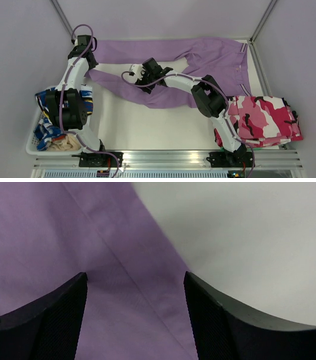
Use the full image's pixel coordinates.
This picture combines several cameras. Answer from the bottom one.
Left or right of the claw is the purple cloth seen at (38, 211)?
left
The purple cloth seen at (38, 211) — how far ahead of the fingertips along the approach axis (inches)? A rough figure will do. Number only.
1
